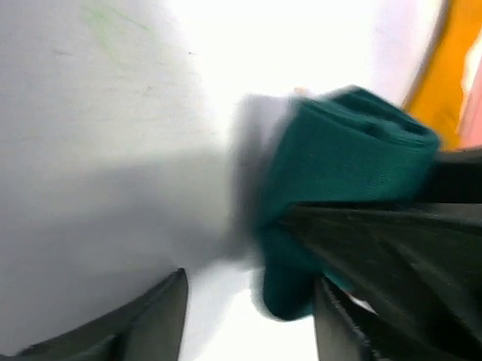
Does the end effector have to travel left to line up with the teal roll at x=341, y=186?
No.

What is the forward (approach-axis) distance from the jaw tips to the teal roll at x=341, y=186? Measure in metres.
Approximately 0.014 metres.

